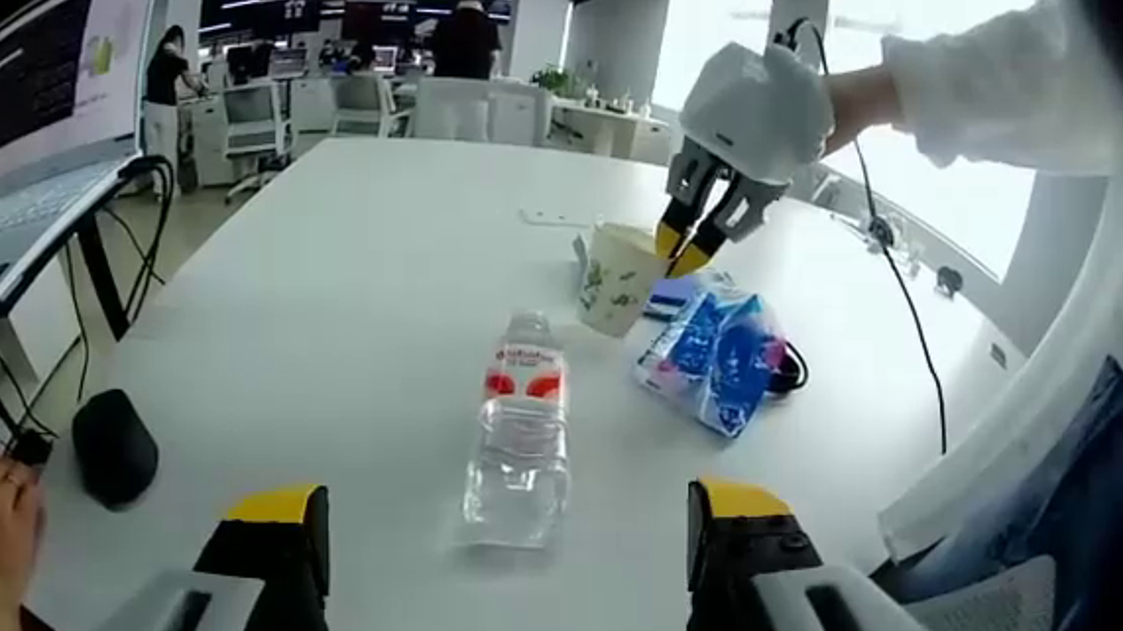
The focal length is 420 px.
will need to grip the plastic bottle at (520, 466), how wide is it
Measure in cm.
4.6
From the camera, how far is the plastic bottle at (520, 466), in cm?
20.0
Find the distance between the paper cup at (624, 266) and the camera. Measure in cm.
31.4
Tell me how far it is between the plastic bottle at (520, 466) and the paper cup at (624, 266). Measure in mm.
182
